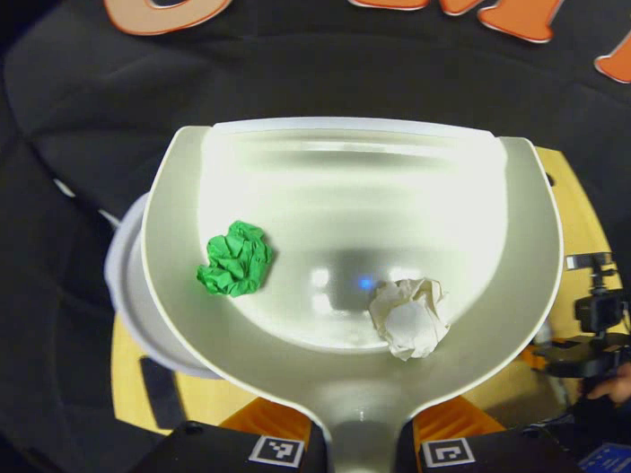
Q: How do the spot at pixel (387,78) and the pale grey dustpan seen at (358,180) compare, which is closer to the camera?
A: the pale grey dustpan seen at (358,180)
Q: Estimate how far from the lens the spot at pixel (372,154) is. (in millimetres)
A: ~150 mm
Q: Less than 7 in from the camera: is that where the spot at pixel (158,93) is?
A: no
